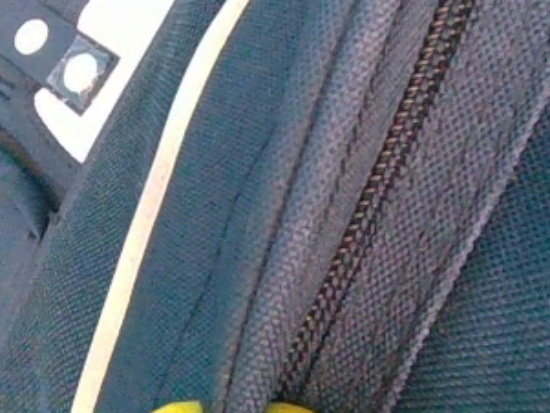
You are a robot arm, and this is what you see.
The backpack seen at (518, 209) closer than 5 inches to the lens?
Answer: Yes
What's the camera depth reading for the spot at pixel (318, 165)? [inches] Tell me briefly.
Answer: The estimated depth of the spot at pixel (318, 165) from the camera is 3.4 inches.
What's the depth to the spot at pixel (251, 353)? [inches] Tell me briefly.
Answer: The spot at pixel (251, 353) is at a depth of 3.4 inches.
